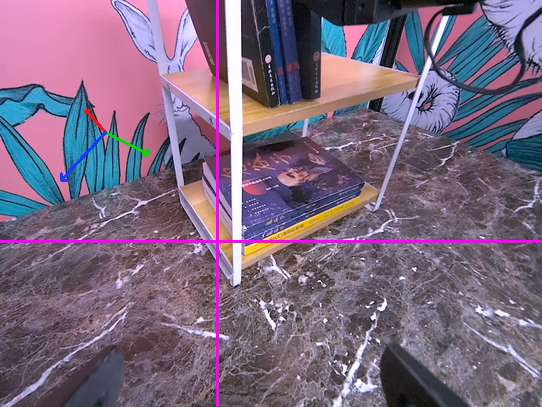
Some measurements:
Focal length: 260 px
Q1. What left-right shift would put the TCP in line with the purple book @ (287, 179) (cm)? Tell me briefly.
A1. It's 6.3 centimetres right.

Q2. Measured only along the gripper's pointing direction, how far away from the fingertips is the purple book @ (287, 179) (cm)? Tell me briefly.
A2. Roughly 31.5 centimetres.

